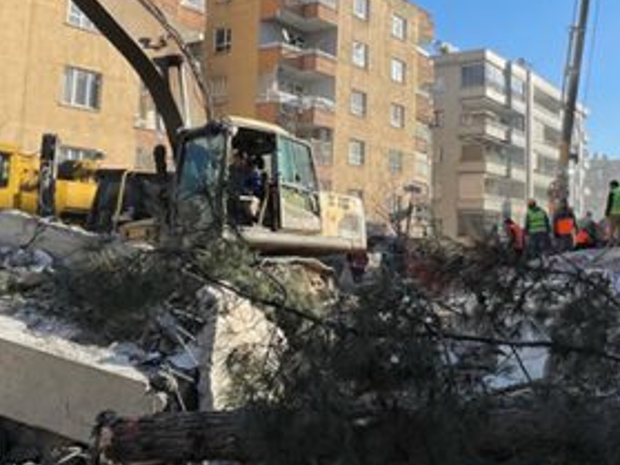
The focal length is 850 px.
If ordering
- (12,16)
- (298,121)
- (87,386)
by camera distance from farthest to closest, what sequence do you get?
(298,121)
(12,16)
(87,386)

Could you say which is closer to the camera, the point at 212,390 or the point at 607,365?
the point at 607,365

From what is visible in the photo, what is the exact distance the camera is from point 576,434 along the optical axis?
279 cm

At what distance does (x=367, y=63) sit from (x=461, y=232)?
37957 mm

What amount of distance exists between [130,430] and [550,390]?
198 cm

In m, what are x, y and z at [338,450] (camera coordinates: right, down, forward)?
(0.11, 0.78, 3.10)

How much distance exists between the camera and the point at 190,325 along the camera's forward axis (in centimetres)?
590

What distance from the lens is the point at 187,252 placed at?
14.7 feet

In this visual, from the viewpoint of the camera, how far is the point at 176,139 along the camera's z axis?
33.2ft

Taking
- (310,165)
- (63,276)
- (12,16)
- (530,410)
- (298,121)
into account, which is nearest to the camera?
(530,410)

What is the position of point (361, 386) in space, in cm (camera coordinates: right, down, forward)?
(20, 56, 318)

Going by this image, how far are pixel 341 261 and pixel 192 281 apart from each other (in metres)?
6.56

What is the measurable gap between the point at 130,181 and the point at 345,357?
965cm

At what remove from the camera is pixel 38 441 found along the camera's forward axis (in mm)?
5264

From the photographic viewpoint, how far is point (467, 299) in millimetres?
3540

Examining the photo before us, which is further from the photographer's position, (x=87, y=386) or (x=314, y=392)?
(x=87, y=386)

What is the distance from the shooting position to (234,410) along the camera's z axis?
370 cm

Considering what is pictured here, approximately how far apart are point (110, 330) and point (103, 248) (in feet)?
2.22

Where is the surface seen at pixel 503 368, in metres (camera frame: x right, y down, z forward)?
(0.80, 0.56, 3.47)

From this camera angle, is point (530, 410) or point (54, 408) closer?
point (530, 410)

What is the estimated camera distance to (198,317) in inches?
228

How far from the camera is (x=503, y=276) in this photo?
11.4ft

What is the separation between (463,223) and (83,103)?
24.4m
